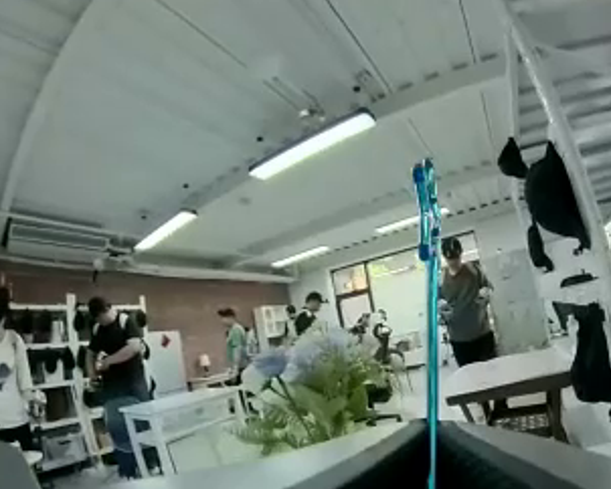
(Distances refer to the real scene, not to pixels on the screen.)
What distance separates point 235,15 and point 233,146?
5.004 feet

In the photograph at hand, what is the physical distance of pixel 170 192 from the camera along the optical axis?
4042mm

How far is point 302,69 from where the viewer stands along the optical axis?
2.338 meters

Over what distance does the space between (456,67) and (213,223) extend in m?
4.030

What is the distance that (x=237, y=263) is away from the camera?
19.841 ft

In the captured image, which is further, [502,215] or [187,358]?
[187,358]

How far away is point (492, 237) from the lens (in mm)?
4354

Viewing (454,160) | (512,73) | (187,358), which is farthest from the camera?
(187,358)

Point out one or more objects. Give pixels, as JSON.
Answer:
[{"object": "star stick", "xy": [429, 352]}]

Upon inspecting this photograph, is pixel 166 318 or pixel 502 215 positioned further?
pixel 166 318

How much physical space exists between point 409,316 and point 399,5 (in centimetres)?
389.1

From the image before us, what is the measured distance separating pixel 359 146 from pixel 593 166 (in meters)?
2.811

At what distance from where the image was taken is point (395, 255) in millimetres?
4576

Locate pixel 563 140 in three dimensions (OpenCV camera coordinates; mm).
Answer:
(568, -264, 521)

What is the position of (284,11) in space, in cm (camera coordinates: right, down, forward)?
(-24.4, -149.1, 183.5)

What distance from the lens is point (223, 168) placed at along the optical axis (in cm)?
368.3

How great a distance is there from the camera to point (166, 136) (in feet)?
9.779

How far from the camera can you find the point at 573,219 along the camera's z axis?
0.514 m
